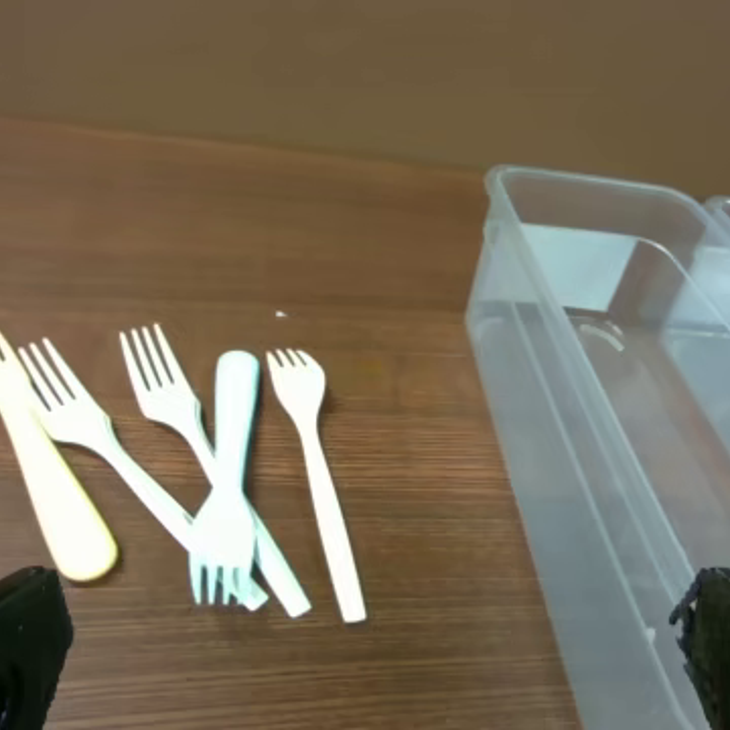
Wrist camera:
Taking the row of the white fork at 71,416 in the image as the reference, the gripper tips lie below it.
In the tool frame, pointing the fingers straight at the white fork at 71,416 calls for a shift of 14.4 cm to the left and 8.4 cm down.
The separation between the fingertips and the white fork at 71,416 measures 25.6 cm.
